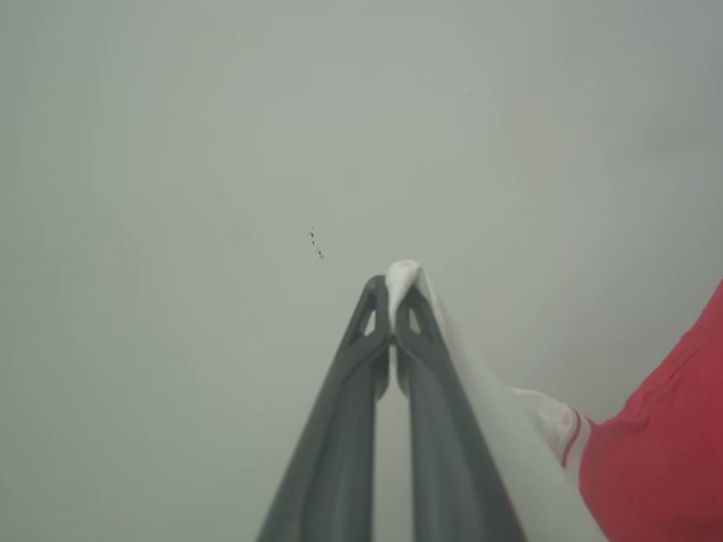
**Distance between pixel (292, 230) and pixel (252, 111) please
Give it in centimetres. Round it. Digits only.**
18

**Distance between pixel (692, 189) and pixel (35, 212) please
Give it in centimetres. Round it. Digits only.**
101

**Distance between pixel (240, 78) and pixel (474, 73) please
Give it in centimetres. Round it. Digits only.**
36

**Determine whether pixel (240, 78) is located at a distance greater than 30 cm from the camera.**
yes

